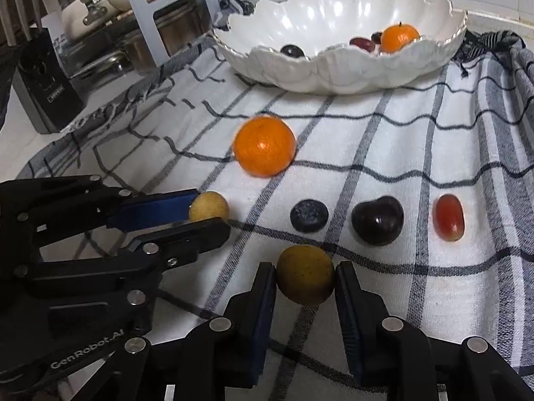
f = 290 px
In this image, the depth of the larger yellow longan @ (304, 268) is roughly 114 mm.
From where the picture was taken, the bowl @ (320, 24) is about 364 mm away.
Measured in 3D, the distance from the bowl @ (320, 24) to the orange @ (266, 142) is 276 mm.
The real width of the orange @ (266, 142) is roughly 43 mm.
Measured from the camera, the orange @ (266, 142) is 190 mm away.
